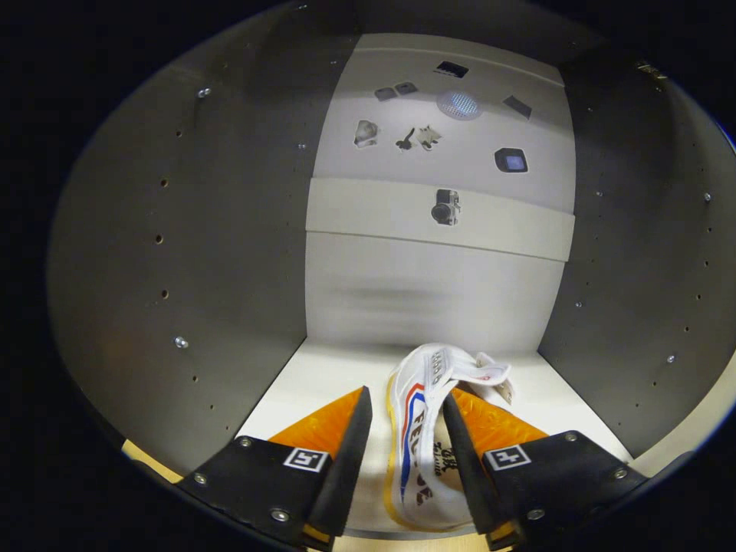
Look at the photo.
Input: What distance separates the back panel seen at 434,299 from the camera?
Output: Roughly 300 mm from the viewpoint.
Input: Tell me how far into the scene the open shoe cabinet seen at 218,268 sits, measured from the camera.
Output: Maybe 146 mm.
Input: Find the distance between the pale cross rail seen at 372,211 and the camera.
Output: I'd say 284 mm.
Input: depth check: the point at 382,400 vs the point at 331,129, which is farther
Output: It would be the point at 331,129.
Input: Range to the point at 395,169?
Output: Around 271 mm.
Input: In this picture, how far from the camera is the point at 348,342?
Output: I'd say 329 mm.
